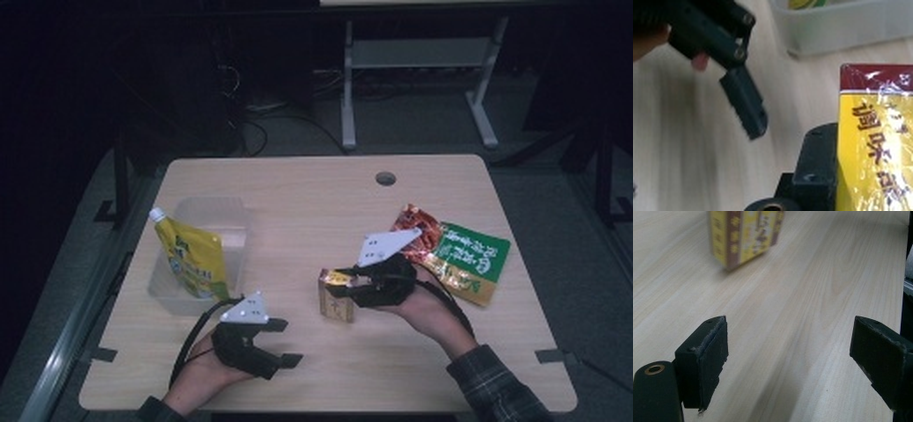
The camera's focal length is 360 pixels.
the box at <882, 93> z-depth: 9.6 centimetres
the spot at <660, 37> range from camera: 23.9 centimetres
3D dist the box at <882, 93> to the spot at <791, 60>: 21.7 centimetres
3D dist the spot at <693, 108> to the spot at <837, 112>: 10.9 centimetres
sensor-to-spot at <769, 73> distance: 30.3 centimetres
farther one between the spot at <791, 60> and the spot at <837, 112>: the spot at <791, 60>
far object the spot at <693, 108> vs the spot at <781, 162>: the spot at <693, 108>
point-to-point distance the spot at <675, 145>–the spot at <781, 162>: 7.7 centimetres
